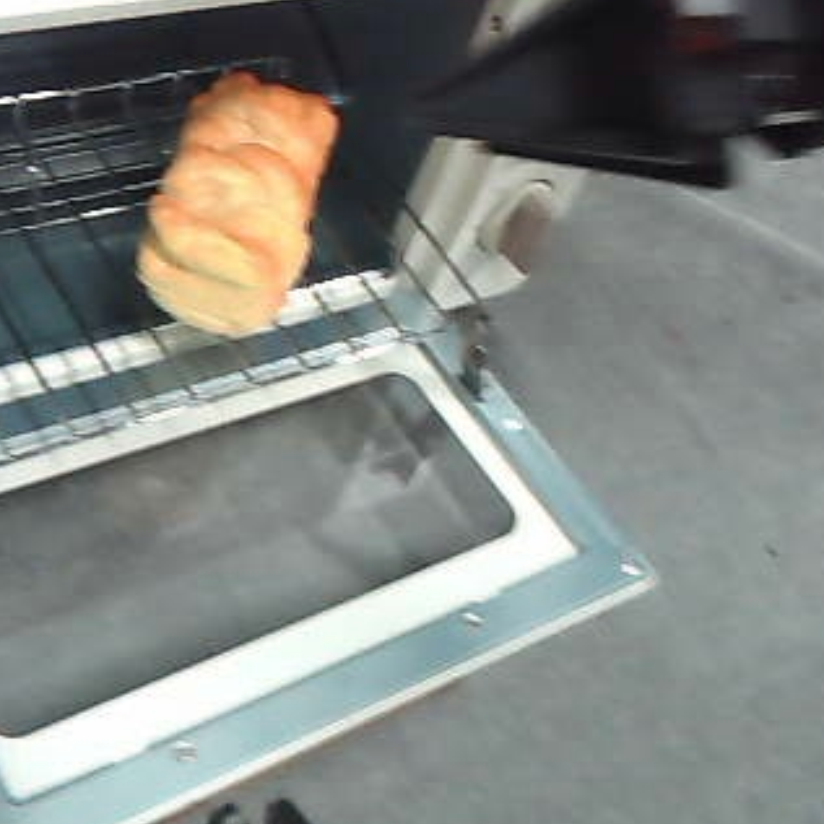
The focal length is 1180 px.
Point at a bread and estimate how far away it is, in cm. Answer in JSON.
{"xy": [224, 248], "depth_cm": 39.7}
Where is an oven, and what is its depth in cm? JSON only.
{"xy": [115, 554], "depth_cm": 45.5}
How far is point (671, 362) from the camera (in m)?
0.598
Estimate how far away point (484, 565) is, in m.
0.443
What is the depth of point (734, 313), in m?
0.633
